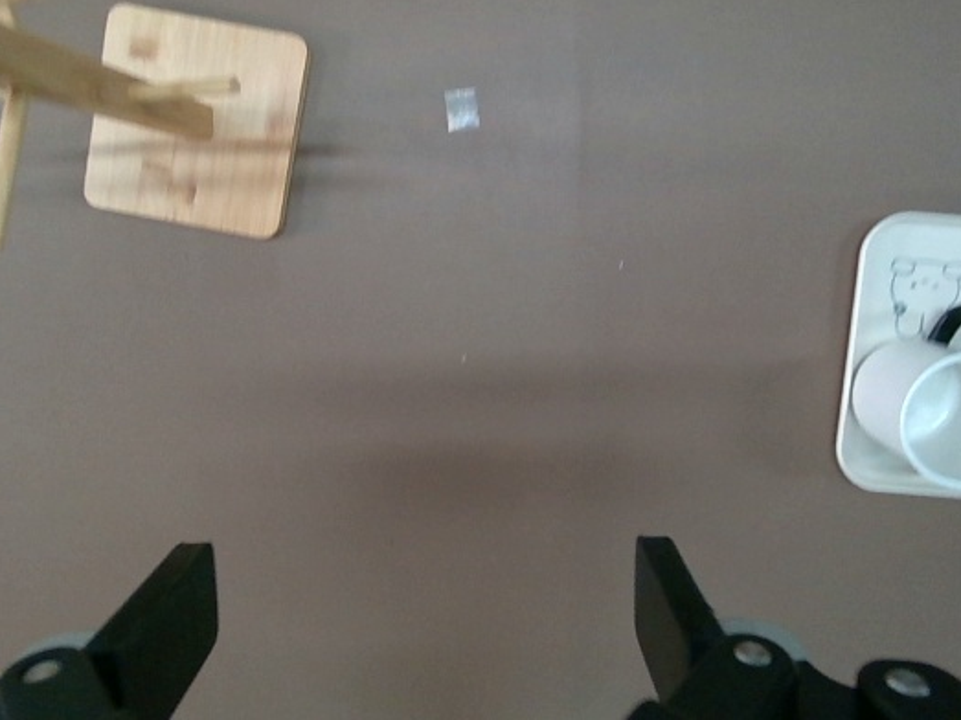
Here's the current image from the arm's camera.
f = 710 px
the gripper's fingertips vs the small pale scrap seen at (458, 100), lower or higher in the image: lower
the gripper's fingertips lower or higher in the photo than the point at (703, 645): higher
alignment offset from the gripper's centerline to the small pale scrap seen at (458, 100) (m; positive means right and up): [-0.003, 0.173]
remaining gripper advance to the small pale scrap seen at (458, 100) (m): 0.410
